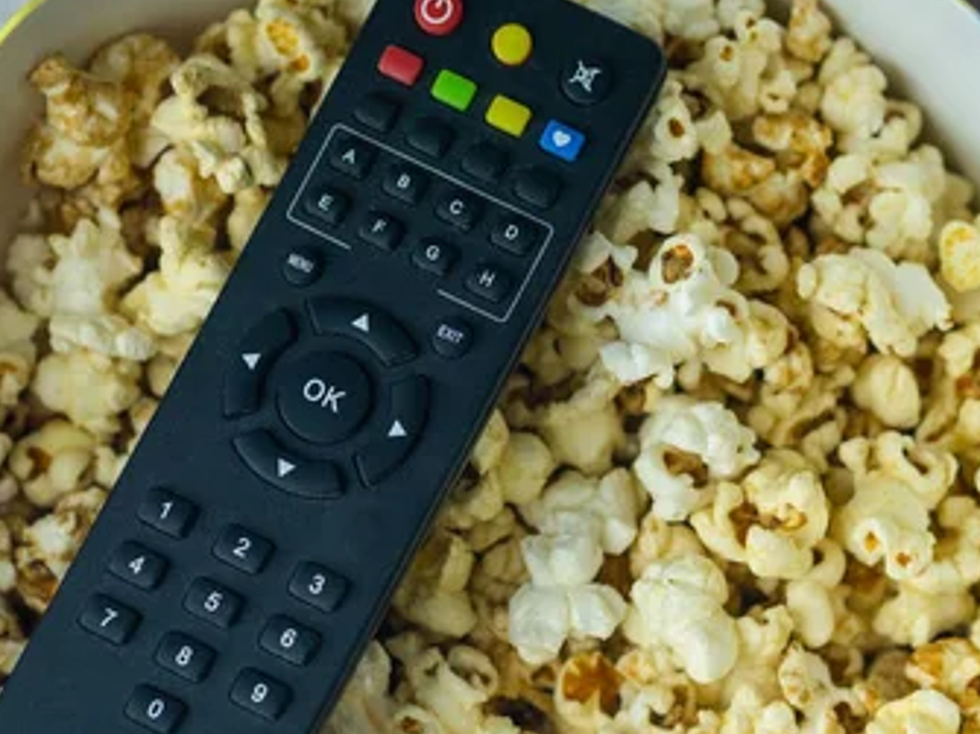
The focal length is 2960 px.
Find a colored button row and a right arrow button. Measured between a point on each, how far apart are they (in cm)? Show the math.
Colored button row: pixel (495, 112), depth ≈ 42.3 cm
Right arrow button: pixel (396, 431), depth ≈ 41.5 cm
Difference in the image plane ≈ 4.8 cm
Depth difference = 42.3 - 41.5 = 0.8 cm
Total distance = sqrt(difference in the image plane^2 + depth difference^2) = sqrt(4.8^2 + 0.8^2) = 4.9 cm
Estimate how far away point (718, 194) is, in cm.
43.8
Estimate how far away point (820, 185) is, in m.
0.440
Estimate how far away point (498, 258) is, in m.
0.419
